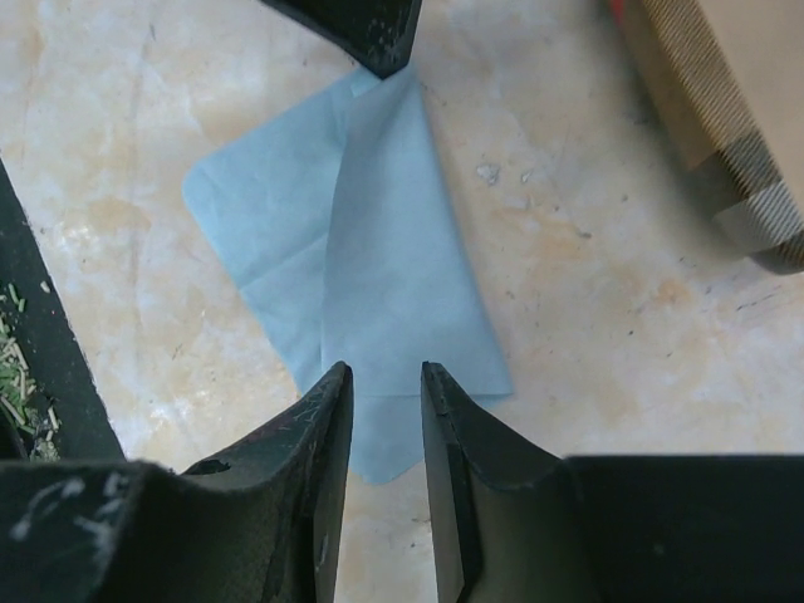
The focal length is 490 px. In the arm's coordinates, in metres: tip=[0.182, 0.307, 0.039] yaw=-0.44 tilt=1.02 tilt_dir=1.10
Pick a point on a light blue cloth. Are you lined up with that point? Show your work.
Light blue cloth: at (322, 210)
Spot straight below the gripper: (385, 373)
Error right in the picture: about -0.025 m
Error up in the picture: about 0.060 m
Picture right, in the arm's axes = (cos(yaw), sin(yaw)) = (cos(-0.44), sin(-0.44)) = (0.905, -0.426)
Picture up, in the arm's axes = (-sin(yaw), cos(yaw)) = (0.426, 0.905)
Move = error right * picture right + error up * picture up = -0.025 * (0.905, -0.426) + 0.060 * (0.426, 0.905) = (0.003, 0.065) m
New position = tip + move = (0.182, 0.307) + (0.003, 0.065) = (0.185, 0.372) m
Length of the move = sqrt(0.003^2 + 0.065^2) = 0.065 m
Lined up (within 0.02 m)? 0.065 >= 0.02, so no
